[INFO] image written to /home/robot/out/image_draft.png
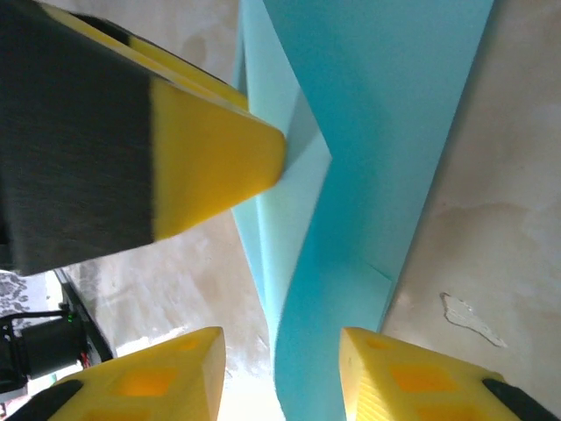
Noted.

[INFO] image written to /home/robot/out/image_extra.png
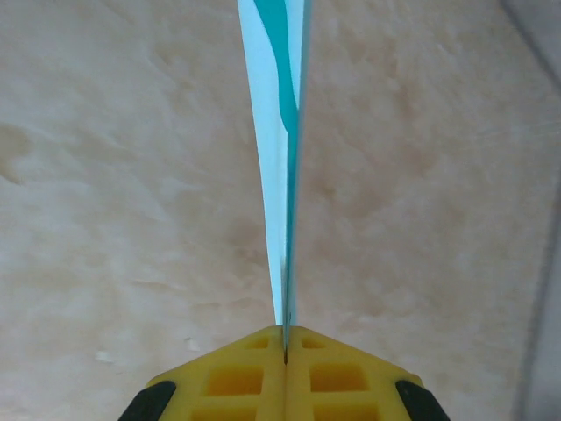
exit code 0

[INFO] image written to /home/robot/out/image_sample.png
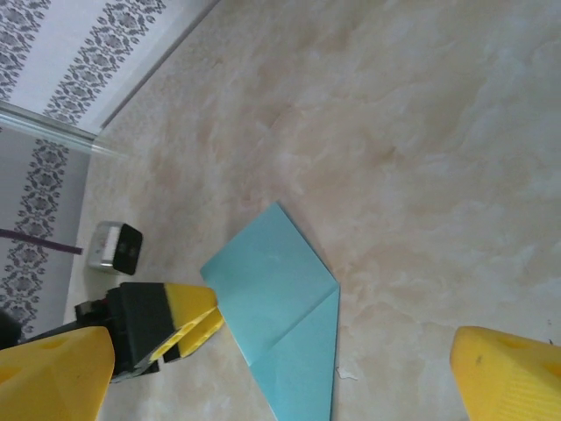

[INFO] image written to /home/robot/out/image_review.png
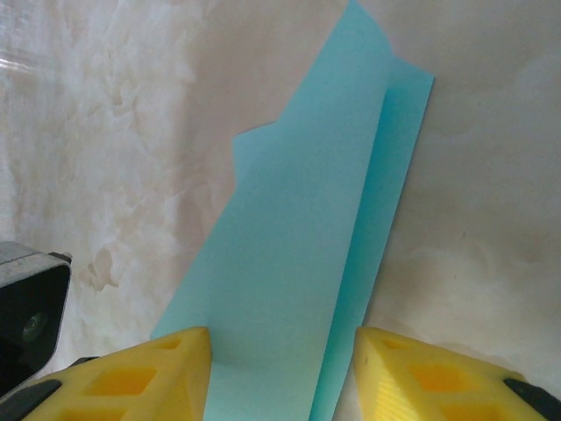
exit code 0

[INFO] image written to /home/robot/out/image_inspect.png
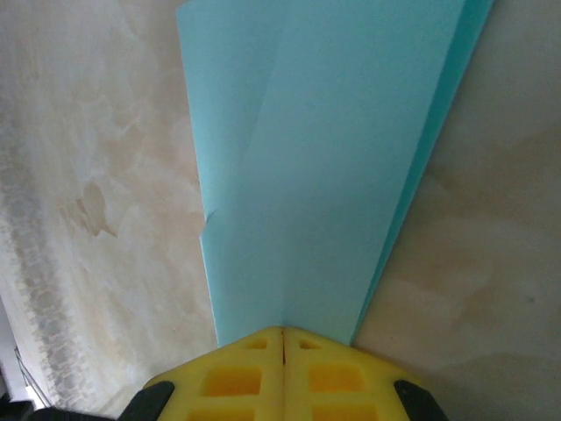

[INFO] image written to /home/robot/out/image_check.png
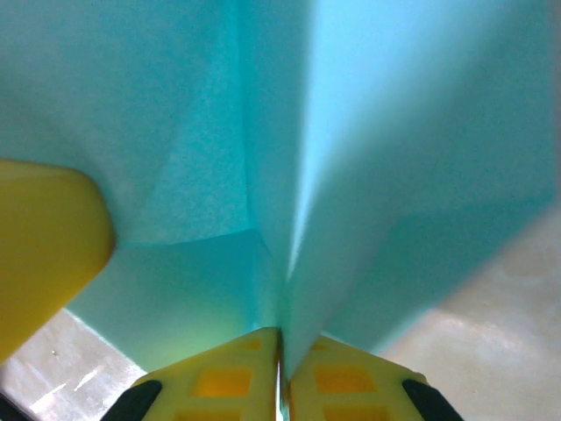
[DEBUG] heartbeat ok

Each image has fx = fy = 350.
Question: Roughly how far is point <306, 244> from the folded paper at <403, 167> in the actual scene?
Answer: About 3.9 cm.

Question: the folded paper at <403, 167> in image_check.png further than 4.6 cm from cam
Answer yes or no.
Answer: Yes.

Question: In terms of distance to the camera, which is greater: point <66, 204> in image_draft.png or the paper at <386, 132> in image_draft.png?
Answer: It's the paper at <386, 132> in image_draft.png.

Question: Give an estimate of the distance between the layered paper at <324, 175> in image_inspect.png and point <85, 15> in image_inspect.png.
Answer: Around 11.6 cm.

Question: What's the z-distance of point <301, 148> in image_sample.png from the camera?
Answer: Roughly 30.7 cm.

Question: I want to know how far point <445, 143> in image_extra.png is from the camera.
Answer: 36.7 cm or so.

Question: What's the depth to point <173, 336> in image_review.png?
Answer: 8.3 cm from the camera.

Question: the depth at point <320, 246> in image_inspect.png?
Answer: Close to 7.7 cm.

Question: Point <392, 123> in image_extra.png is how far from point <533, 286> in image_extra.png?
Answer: Roughly 33.2 cm in a straight line.

